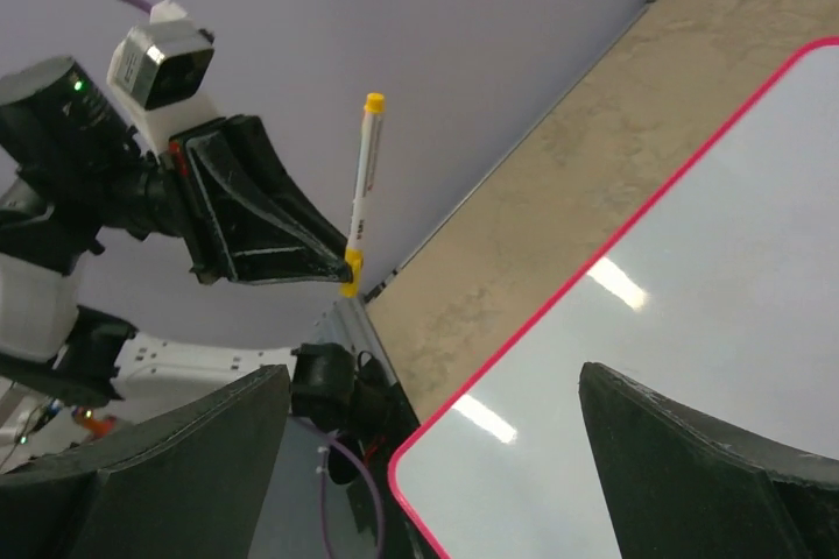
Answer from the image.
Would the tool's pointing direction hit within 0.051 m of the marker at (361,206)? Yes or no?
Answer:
No
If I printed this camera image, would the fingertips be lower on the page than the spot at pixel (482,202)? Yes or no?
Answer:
Yes
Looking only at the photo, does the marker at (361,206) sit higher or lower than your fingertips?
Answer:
Higher
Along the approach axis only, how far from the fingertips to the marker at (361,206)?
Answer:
Roughly 0.166 m
